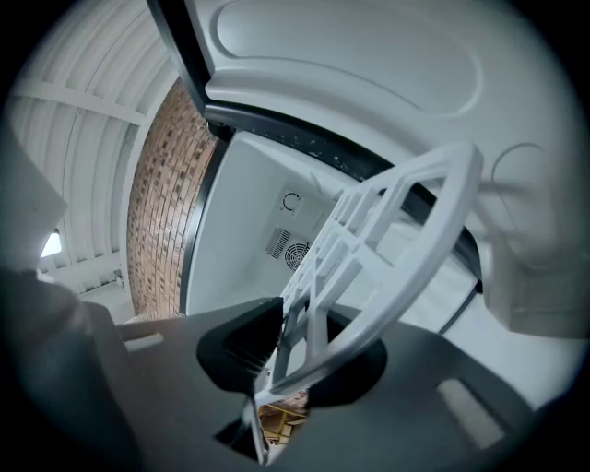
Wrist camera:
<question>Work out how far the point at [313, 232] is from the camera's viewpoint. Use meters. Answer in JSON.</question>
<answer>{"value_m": 0.354}</answer>
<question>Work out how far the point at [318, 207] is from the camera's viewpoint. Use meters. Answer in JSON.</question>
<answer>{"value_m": 0.342}</answer>
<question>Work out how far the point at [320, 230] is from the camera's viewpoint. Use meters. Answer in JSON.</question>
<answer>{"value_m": 0.349}</answer>
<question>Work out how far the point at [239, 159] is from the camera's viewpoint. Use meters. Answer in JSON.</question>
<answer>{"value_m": 0.169}</answer>
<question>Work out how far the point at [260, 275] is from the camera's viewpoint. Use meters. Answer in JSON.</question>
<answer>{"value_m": 0.413}</answer>
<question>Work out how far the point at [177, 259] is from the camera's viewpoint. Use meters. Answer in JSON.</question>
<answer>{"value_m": 0.658}</answer>
